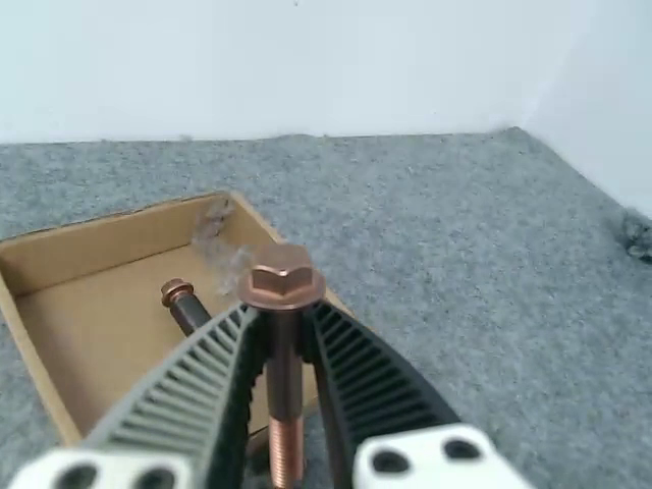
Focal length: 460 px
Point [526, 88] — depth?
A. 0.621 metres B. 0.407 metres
A
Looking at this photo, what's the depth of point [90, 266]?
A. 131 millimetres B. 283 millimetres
B
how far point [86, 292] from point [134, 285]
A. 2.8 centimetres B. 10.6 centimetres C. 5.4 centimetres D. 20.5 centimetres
A
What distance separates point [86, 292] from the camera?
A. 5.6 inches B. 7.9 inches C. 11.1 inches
C
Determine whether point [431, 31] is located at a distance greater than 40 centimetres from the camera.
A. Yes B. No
A
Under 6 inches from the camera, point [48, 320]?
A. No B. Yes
A
